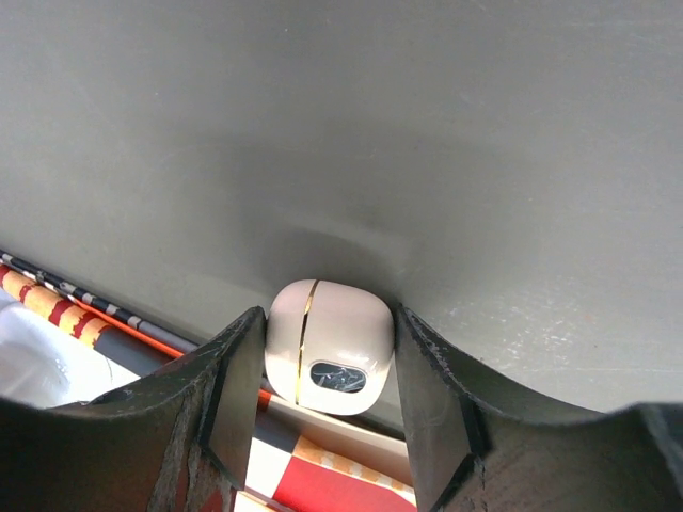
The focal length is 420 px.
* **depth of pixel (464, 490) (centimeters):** 6.9
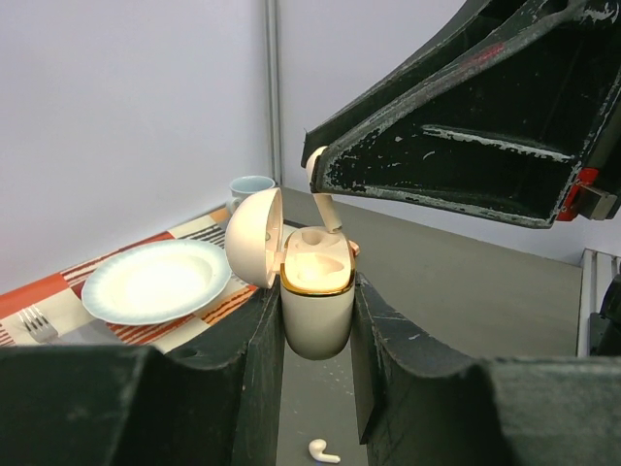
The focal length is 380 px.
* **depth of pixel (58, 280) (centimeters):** 58.1
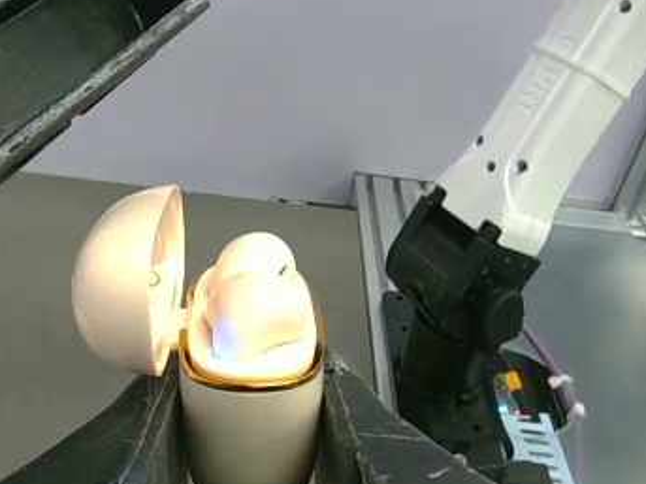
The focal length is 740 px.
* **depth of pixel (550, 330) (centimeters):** 65.0
